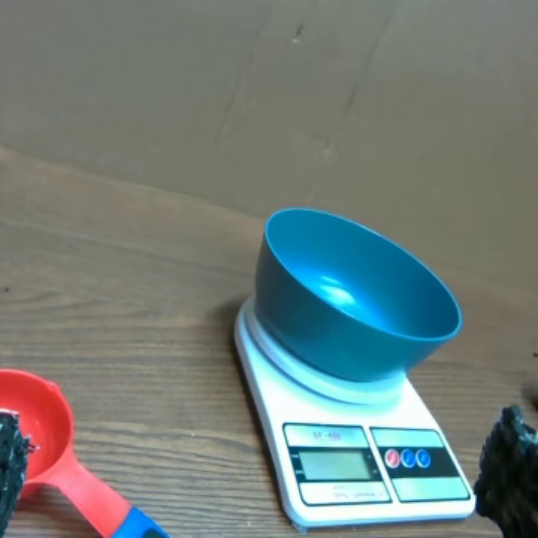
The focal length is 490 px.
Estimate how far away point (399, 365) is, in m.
0.34
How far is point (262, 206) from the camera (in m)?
0.67
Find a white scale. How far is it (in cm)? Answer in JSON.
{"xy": [365, 461], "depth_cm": 33.1}
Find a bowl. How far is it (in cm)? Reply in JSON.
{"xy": [374, 304], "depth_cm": 45.7}
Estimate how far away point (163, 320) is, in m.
0.40
